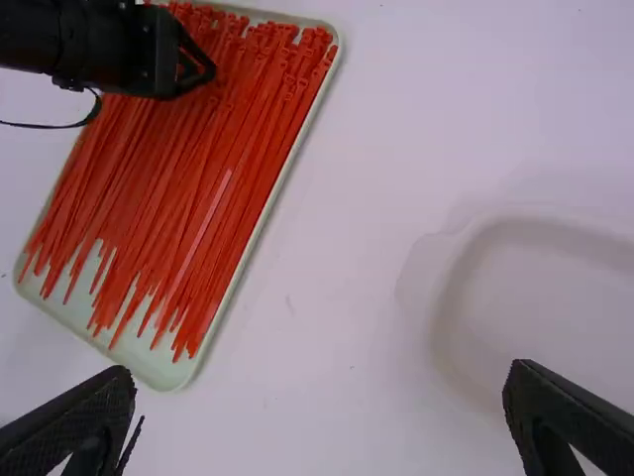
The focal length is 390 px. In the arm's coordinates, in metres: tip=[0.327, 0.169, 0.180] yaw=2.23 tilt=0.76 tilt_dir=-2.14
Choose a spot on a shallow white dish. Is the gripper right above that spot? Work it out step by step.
Shallow white dish: at (426, 288)
Going straight down, the gripper lands at: (409, 355)
Gap right in the image ≈ 0.018 m
Gap up in the image ≈ 0.044 m
Image right, in the arm's axes = (cos(yaw), sin(yaw)) = (cos(2.23), sin(2.23)) = (-0.612, 0.790)
Image up, in the arm's axes = (-sin(yaw), cos(yaw)) = (-0.790, -0.612)
Move = gap right · image right + gap up · image up = 0.018 · (-0.612, 0.790) + 0.044 · (-0.790, -0.612) = (-0.046, -0.013) m
New position = tip + move = (0.327, 0.169) + (-0.046, -0.013) = (0.281, 0.156) m
Distance to move = √((-0.046)² + (-0.013)²) = 0.048 m
Lined up (within 0.02 m)? 0.048 ≥ 0.02, so no
